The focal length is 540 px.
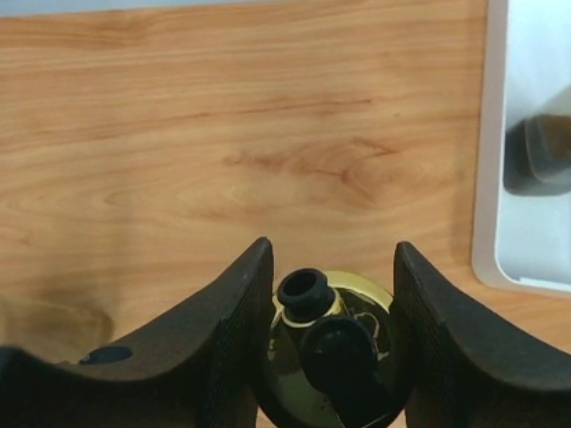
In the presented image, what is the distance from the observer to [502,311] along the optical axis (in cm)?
38.7

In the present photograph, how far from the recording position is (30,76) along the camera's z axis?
39.8 centimetres

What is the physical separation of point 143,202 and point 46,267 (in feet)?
0.244

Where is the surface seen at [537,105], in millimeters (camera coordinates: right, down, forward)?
(207, -89, 420)

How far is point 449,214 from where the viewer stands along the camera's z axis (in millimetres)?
398

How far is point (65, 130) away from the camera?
0.391 meters

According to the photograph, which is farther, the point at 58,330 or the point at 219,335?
the point at 58,330

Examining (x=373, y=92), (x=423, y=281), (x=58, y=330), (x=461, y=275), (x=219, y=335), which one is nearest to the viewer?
(x=219, y=335)

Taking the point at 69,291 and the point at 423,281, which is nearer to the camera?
the point at 423,281

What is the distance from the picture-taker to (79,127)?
0.393m

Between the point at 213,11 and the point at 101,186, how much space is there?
0.160 metres

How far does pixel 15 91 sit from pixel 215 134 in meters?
0.143

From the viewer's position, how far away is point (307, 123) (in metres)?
0.406

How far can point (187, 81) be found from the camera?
0.406 m

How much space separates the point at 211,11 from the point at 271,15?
4.7 centimetres

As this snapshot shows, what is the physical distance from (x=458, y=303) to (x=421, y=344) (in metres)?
0.011

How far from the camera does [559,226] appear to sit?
39.9 cm

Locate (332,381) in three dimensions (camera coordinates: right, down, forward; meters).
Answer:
(0.009, 0.033, 0.106)

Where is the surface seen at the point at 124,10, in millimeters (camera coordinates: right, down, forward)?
(-122, -156, 414)

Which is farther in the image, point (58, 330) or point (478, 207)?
point (478, 207)

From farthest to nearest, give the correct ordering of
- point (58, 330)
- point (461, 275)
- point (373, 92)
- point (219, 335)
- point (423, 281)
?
point (373, 92)
point (461, 275)
point (58, 330)
point (423, 281)
point (219, 335)

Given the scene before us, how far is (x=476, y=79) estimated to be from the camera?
42.4cm

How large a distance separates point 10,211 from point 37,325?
81 mm
